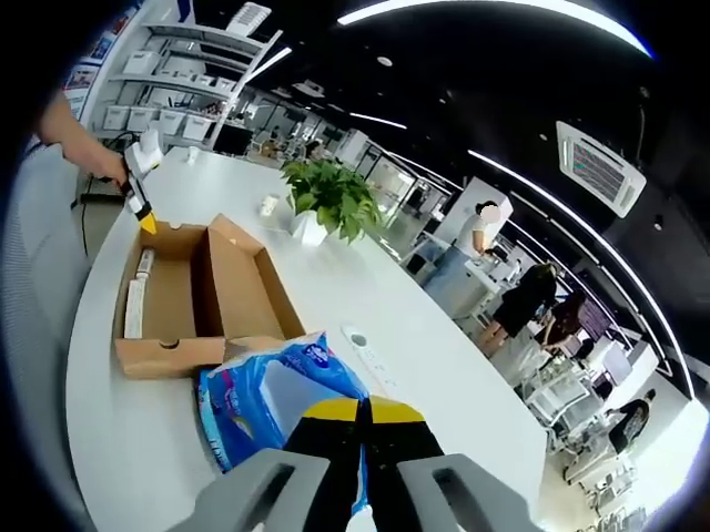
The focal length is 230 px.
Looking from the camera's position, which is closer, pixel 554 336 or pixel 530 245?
pixel 554 336

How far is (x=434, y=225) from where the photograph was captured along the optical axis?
592.7cm

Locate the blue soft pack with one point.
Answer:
[272, 405]

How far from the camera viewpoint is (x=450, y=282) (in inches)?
106.25

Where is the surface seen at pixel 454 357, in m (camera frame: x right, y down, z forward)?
(0.306, 0.241, 0.724)

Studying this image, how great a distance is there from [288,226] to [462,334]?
829 millimetres

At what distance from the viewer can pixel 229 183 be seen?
90.4 centimetres

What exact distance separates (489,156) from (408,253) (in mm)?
2624

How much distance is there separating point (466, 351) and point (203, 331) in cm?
83.5

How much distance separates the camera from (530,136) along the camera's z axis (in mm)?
2158

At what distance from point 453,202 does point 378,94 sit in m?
3.350

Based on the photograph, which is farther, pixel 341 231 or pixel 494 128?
pixel 494 128

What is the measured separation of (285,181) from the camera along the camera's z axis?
1.462 metres

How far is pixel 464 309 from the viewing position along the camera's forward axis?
3218 millimetres

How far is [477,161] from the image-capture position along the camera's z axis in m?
4.233

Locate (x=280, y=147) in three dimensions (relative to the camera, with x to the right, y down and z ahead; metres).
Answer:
(-2.393, -3.968, 5.588)

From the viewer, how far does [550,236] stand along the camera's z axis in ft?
14.875

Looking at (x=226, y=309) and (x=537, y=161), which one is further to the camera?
(x=537, y=161)
